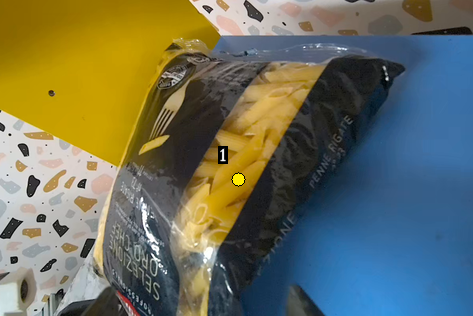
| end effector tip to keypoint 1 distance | 0.057 m. |
